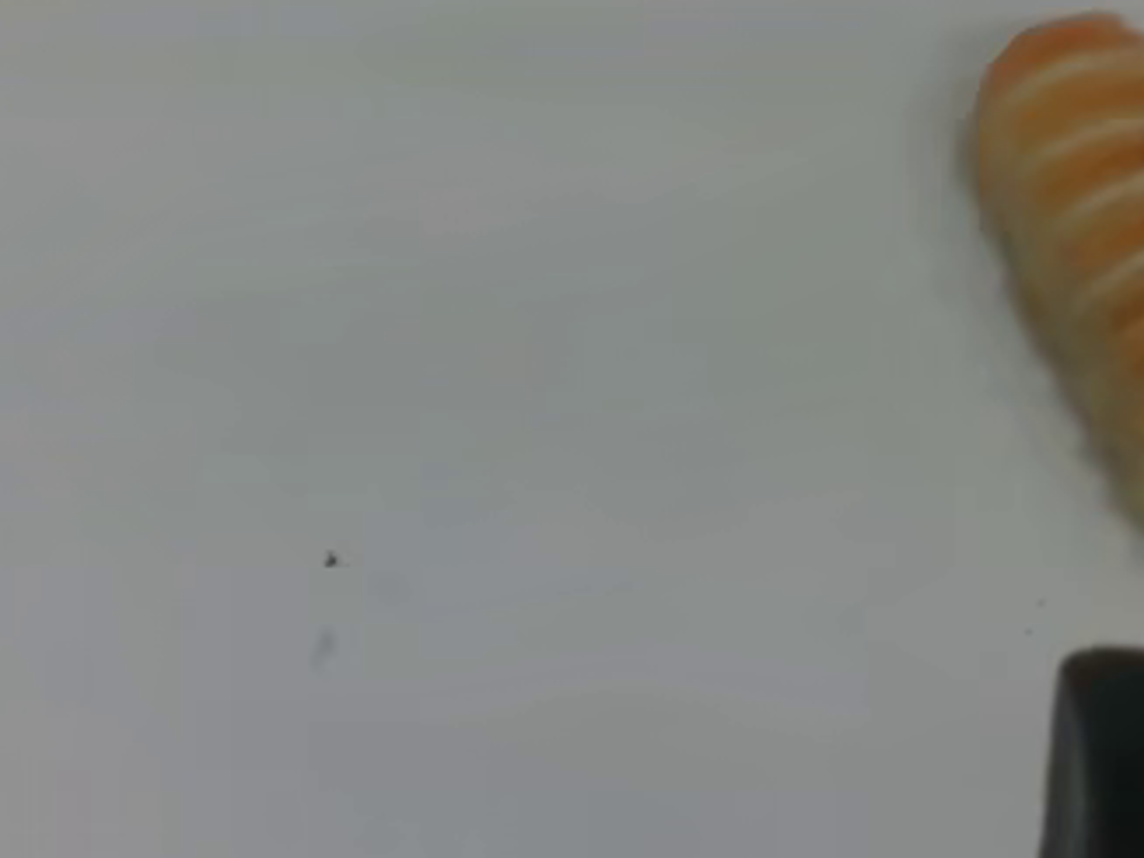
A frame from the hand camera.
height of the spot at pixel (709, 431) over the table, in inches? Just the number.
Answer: 0.0
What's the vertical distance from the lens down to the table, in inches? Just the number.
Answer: 18.8
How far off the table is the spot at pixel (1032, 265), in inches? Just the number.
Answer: 0.6
